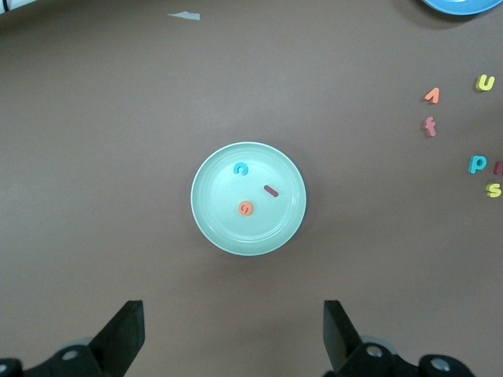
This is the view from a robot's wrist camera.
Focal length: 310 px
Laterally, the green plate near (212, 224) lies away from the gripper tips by 63 mm left.
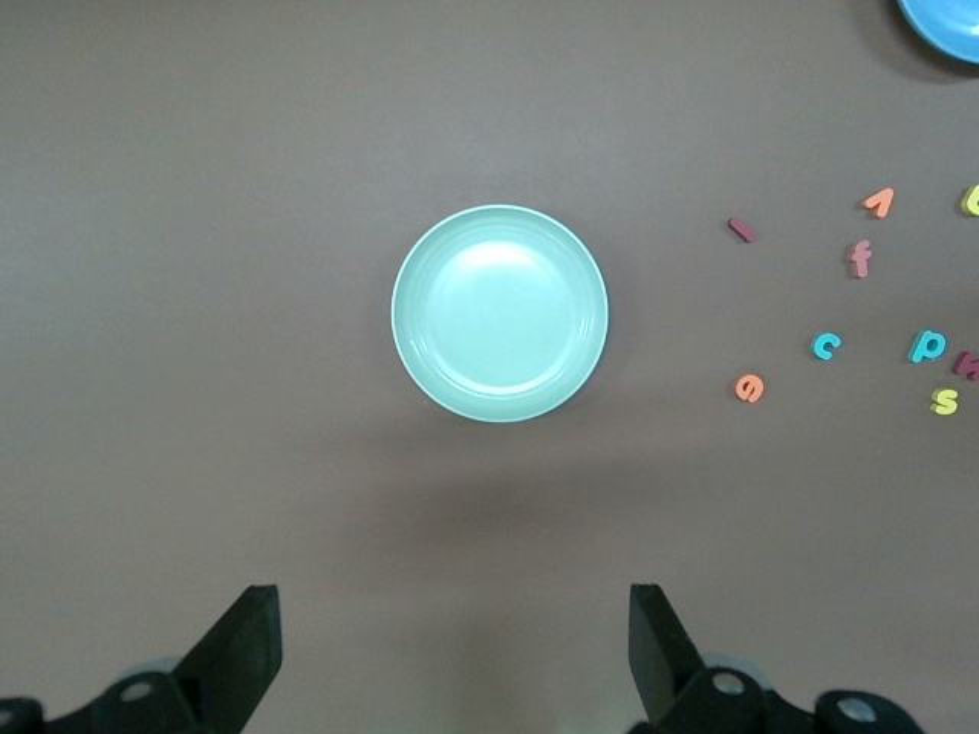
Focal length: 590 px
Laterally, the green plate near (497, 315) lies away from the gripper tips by 13 mm right.
